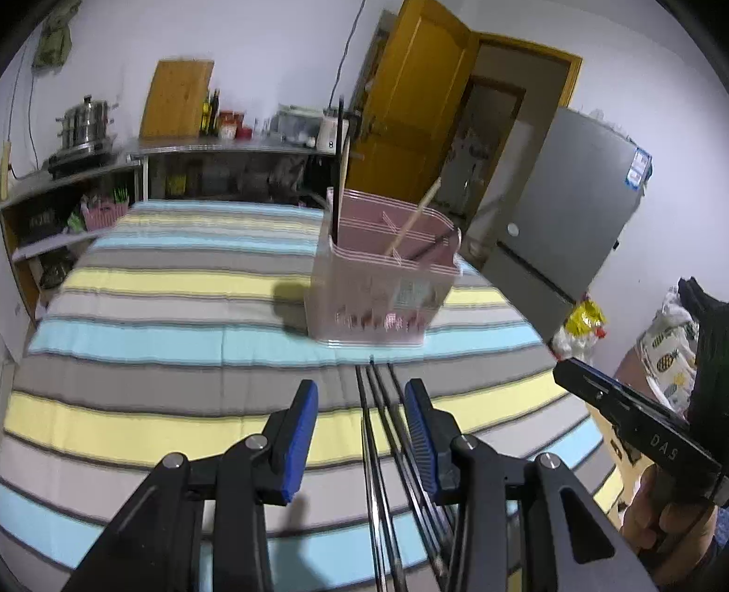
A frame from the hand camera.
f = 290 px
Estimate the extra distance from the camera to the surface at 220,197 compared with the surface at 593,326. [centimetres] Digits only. 28
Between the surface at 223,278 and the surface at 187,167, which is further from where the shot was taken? surface at 187,167
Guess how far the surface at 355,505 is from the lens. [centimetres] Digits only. 17
